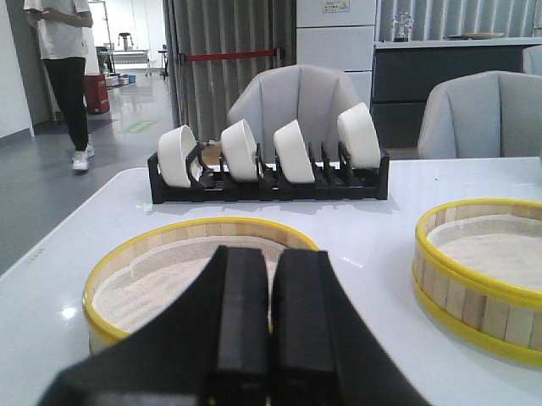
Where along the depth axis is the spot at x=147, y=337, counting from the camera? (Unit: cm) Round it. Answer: approx. 7cm
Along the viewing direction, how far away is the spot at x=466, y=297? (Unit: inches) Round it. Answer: approx. 15in
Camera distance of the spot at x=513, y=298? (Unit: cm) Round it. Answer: approx. 34cm
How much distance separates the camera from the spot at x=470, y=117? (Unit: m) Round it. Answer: approx. 1.06m
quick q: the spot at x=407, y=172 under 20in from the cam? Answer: no
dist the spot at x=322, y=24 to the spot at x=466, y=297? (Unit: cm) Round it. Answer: approx. 303cm
